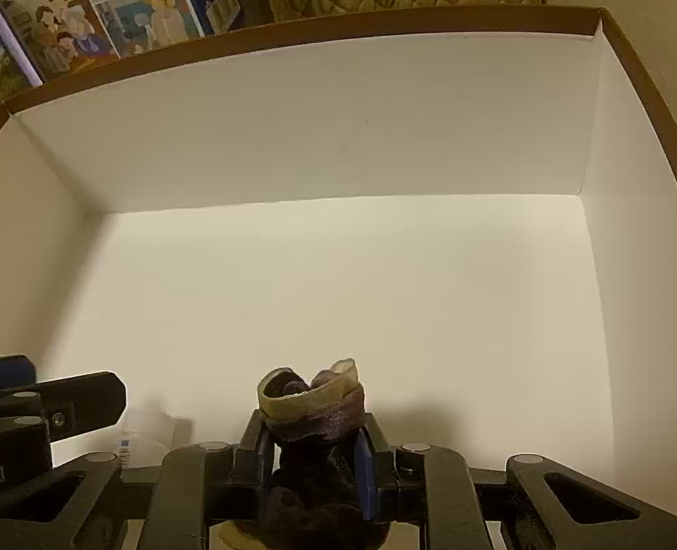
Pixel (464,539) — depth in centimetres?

Somewhere near 6.5 centimeters.

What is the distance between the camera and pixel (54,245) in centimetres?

Roughly 32.0 centimeters from the viewpoint.

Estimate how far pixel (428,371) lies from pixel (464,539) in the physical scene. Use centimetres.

They're about 17.4 centimeters apart.

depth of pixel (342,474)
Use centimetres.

Looks like 12.0 centimeters.

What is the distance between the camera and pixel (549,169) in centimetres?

Somewhere near 26.2 centimeters.

